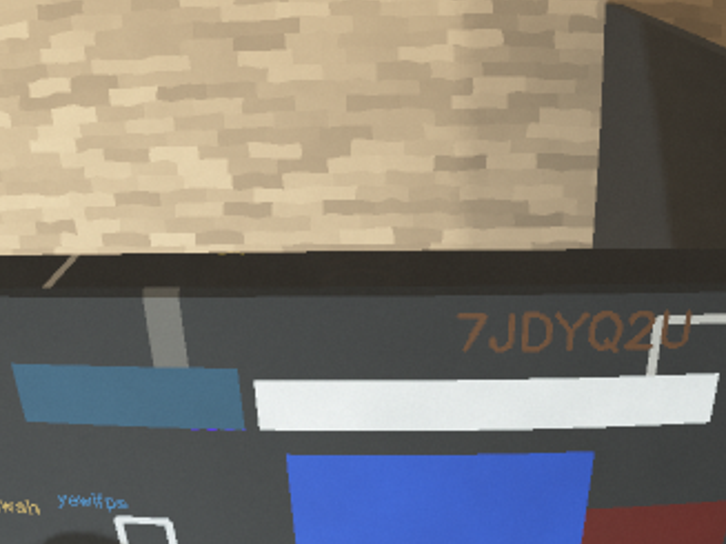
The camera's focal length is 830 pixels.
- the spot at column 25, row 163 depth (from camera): 102.3 cm
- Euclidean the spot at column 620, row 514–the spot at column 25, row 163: 95.7 cm
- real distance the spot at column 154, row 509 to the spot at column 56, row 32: 84.4 cm
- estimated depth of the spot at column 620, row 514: 25.3 cm
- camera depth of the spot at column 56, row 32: 95.2 cm
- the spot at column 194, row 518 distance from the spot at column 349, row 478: 5.5 cm
